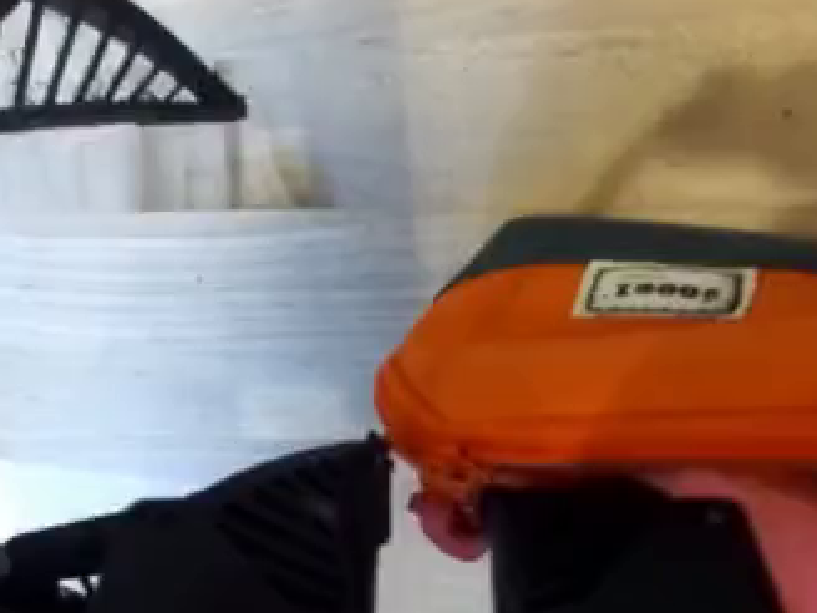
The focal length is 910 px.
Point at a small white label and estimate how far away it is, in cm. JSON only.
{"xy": [626, 290], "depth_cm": 21.2}
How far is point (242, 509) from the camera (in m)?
0.147
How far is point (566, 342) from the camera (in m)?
0.196
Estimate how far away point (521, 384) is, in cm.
18.9
